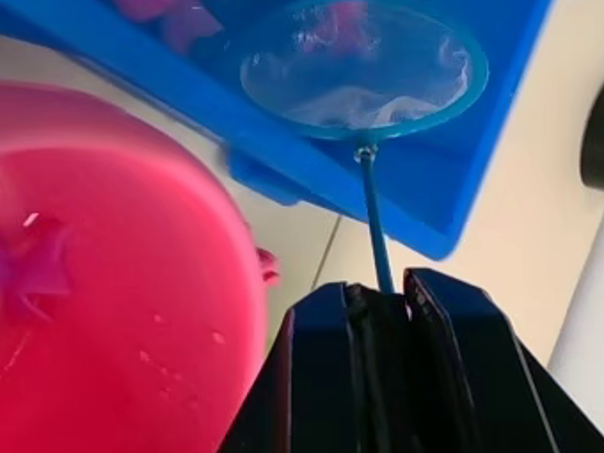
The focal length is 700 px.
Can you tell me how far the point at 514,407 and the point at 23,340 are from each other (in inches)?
6.32

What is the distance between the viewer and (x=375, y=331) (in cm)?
7.6

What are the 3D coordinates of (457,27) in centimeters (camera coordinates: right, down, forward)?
(4.1, -5.3, 18.3)

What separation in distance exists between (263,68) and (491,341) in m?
0.123

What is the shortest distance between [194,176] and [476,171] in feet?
0.452

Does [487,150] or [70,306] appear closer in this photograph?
[70,306]

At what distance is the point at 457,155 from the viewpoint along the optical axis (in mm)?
250

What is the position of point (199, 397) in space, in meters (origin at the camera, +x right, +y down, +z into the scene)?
(-0.024, 0.041, 0.166)

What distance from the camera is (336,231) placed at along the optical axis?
310 mm

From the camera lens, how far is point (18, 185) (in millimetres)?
175

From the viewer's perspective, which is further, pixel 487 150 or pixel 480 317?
pixel 487 150

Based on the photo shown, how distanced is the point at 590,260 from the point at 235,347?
54.5 cm

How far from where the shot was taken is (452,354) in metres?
0.067

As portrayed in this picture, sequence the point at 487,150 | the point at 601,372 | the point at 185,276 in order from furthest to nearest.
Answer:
1. the point at 601,372
2. the point at 487,150
3. the point at 185,276

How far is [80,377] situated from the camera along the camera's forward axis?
183mm

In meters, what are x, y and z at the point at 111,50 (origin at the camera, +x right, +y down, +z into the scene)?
(-0.035, -0.032, 0.130)

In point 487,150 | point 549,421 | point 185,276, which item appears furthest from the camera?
point 487,150

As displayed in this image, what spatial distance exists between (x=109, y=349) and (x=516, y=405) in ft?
0.455

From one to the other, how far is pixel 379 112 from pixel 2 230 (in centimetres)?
10.0

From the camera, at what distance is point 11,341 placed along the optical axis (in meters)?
0.191

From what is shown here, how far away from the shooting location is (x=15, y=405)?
0.184 meters

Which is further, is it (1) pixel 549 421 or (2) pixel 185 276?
(2) pixel 185 276

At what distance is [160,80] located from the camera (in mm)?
144
